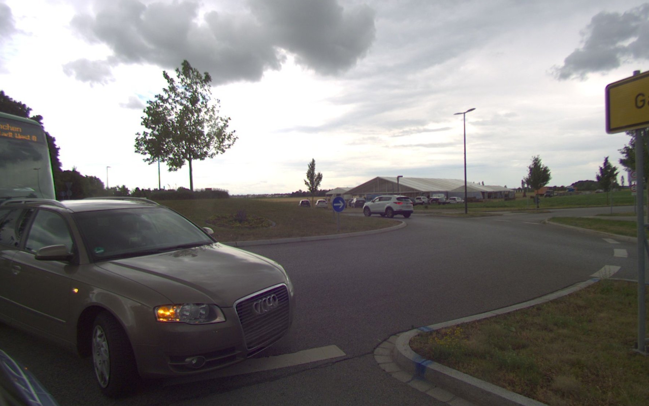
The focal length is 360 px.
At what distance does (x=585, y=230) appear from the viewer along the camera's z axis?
1506cm

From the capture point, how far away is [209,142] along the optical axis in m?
20.0

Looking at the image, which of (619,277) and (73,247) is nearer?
(73,247)

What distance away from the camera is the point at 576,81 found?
3402 mm

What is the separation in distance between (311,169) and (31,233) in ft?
120

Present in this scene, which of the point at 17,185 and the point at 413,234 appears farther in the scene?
the point at 413,234

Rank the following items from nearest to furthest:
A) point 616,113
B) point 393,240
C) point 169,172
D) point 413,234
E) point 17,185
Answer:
1. point 616,113
2. point 17,185
3. point 393,240
4. point 413,234
5. point 169,172

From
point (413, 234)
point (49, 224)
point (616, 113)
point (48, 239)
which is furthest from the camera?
point (413, 234)

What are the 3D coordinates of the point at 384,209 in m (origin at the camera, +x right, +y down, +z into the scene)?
(4.42, 0.42, 27.12)

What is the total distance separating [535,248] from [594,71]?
7460mm

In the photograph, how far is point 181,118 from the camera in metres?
19.1

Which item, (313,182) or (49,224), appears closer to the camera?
(49,224)

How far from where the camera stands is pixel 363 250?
9.38 meters

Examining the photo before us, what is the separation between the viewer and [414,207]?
2589 centimetres

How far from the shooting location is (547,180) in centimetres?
4257

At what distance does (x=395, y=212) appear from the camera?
2607 centimetres

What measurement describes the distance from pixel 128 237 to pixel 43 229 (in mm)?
886

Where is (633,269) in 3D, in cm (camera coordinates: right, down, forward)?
(579, 121, 703)

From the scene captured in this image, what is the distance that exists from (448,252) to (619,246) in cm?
514

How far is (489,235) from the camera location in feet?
43.3

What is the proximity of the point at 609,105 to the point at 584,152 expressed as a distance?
44 cm

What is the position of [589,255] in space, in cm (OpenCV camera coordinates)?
(614, 117, 863)

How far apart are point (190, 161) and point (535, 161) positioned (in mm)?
39402
